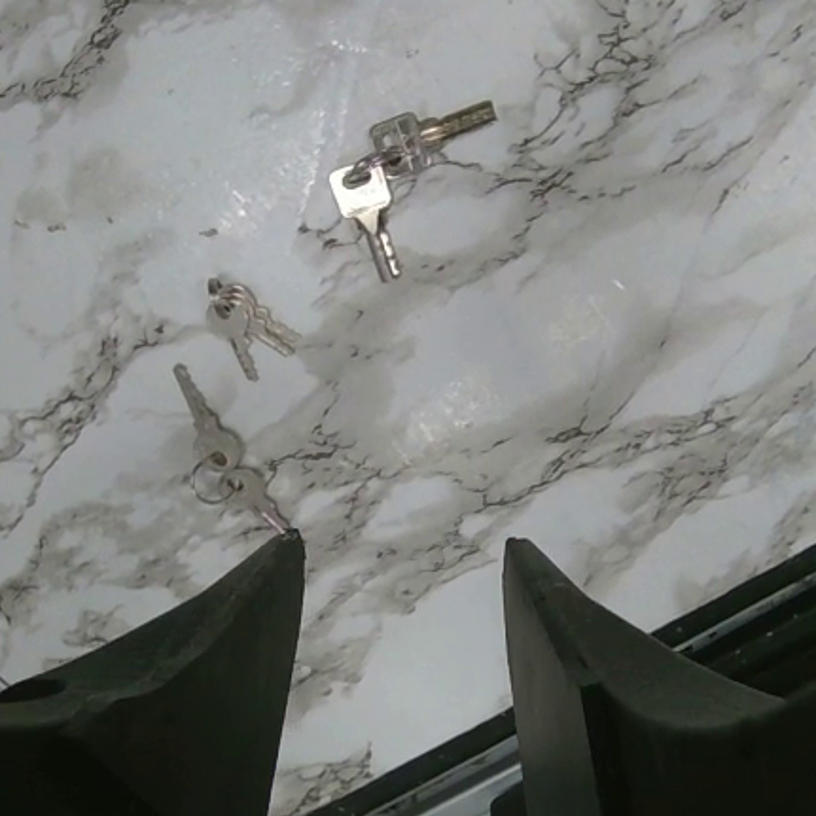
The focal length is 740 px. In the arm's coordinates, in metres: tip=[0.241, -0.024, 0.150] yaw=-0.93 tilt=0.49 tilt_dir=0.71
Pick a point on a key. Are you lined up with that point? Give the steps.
Key: at (364, 203)
Spot straight below the gripper: (431, 374)
Offset right in the image ≈ -0.022 m
Offset up in the image ≈ 0.060 m
Image right, in the arm's axes = (cos(yaw), sin(yaw)) = (cos(-0.93), sin(-0.93)) = (0.598, -0.802)
Image up, in the arm's axes = (-sin(yaw), cos(yaw)) = (0.802, 0.598)
Move = offset right · image right + offset up · image up = -0.022 · (0.598, -0.802) + 0.060 · (0.802, 0.598) = (0.035, 0.054) m
Goal = tip + move = (0.241, -0.024) + (0.035, 0.054) = (0.276, 0.030) m
Length of the move = √(0.035² + 0.054²) = 0.064 m
Lined up (within 0.02 m)? 0.064 ≥ 0.02, so no
